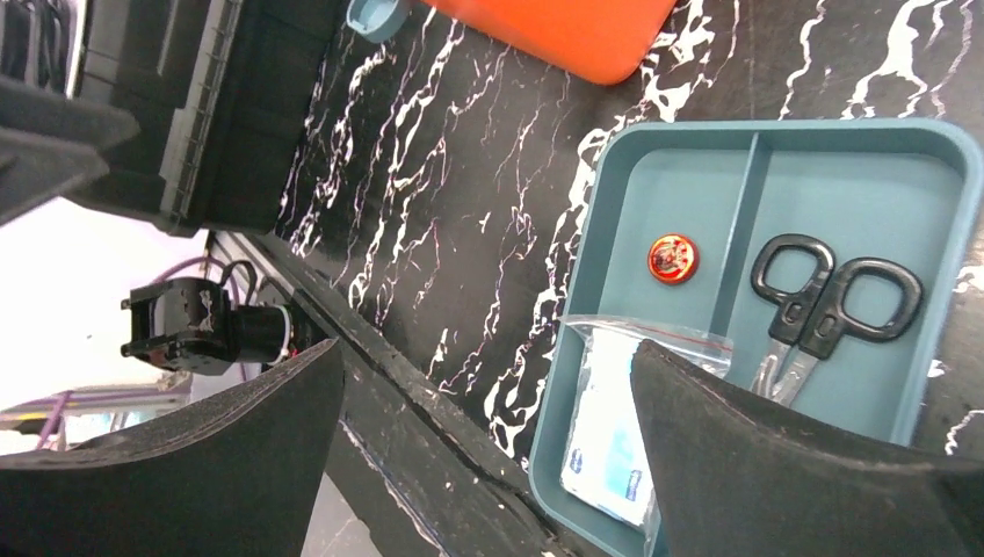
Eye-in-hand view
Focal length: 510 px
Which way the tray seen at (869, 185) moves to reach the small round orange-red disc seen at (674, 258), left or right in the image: left.
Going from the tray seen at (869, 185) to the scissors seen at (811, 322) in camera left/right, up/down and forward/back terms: 20 millimeters to the left, 59 millimeters down and 8 millimeters forward.
